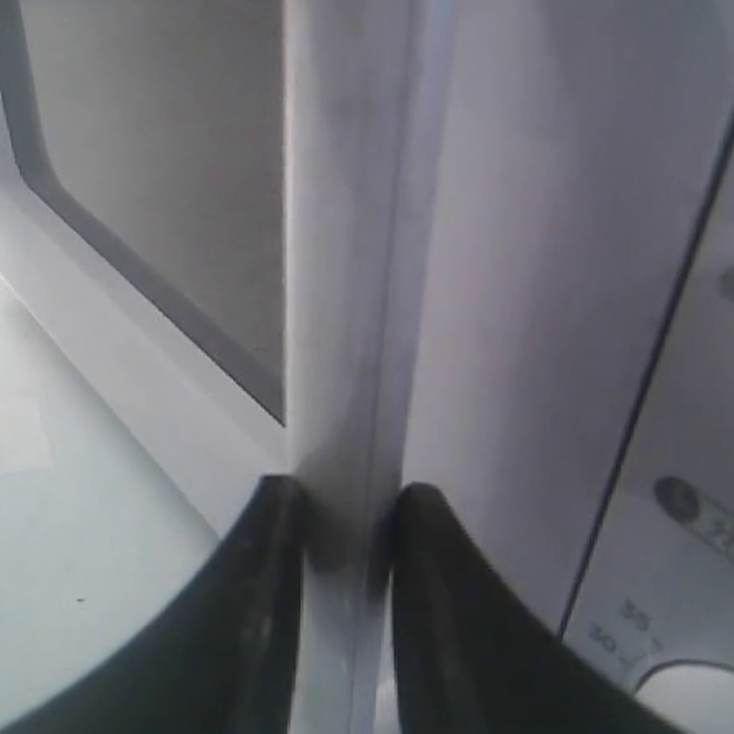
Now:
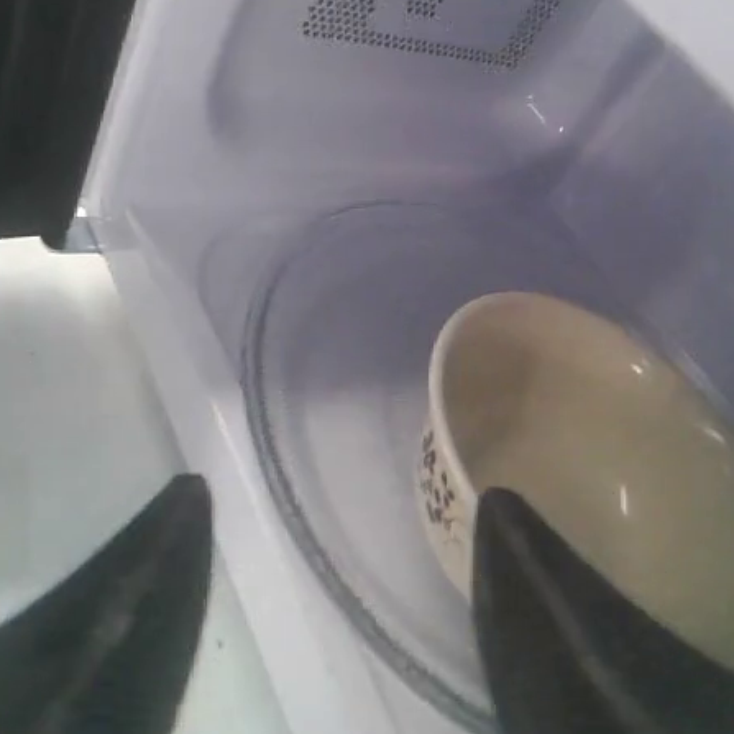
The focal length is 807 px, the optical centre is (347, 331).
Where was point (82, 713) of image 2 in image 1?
on the gripper
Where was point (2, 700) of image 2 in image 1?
on the gripper
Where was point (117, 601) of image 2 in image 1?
on the gripper
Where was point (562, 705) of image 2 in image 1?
on the gripper
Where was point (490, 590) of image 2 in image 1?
on the gripper
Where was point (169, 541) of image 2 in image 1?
on the gripper
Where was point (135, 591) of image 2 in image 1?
on the gripper
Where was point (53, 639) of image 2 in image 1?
on the gripper
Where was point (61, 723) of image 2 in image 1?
on the gripper
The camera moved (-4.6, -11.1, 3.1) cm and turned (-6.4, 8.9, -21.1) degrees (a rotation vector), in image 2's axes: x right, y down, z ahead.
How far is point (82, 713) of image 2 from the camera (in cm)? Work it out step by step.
Match in image 1: it moves with the camera, so can't triangulate
Estimated depth ~ 6.5 cm
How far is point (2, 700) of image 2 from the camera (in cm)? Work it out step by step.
Match in image 1: it moves with the camera, so can't triangulate
Estimated depth ~ 6.4 cm
